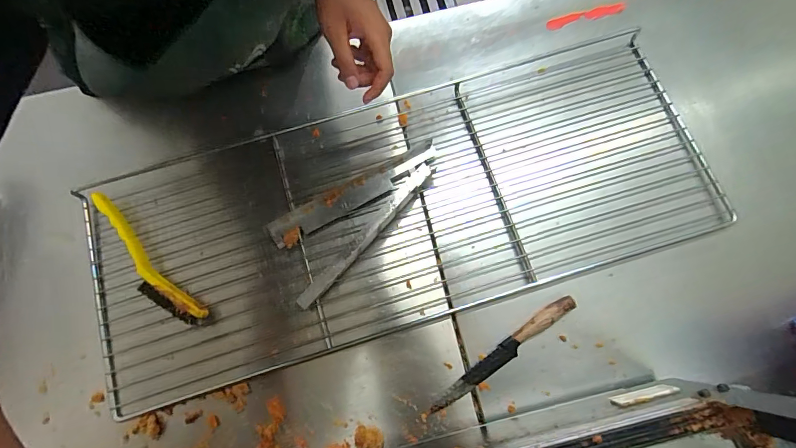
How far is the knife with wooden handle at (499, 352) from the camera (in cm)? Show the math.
Edges: (429, 413), (571, 296)
Actual size parallel to the image plane ≈ 22.2 cm
Size in pixels = √((571 − 429)² + (413 − 296)²) = 184 px
Focal length ≈ 410 px
Depth = focal length × actual size ÷ size in pixels = 410 × 22.2 ÷ 184 = 49.5 cm
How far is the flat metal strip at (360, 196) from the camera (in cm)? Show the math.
Edges: (271, 237), (435, 149)
Actual size parallel to the image plane ≈ 25.3 cm
Size in pixels = √((435 − 271)² + (237 − 149)²) = 186 px
Depth = focal length × actual size ÷ size in pixels = 410 × 25.3 ÷ 186 = 55.8 cm
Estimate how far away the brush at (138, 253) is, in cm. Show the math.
Edges: (90, 195), (208, 324)
Actual size parallel to the image plane ≈ 22.6 cm
Size in pixels = √((208 − 90)² + (324 − 195)²) = 175 px
Depth = focal length × actual size ÷ size in pixels = 410 × 22.6 ÷ 175 = 52.9 cm
